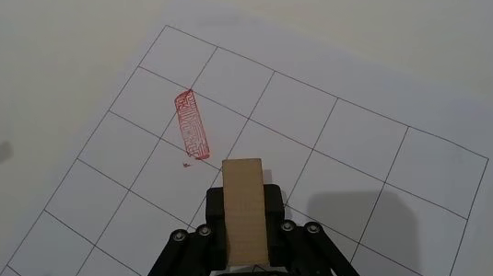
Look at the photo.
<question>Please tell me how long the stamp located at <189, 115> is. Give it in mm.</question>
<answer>39mm.</answer>
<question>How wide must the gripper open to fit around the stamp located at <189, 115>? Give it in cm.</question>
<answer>1.3cm.</answer>
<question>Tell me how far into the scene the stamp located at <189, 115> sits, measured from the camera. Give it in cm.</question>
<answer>20.0cm.</answer>
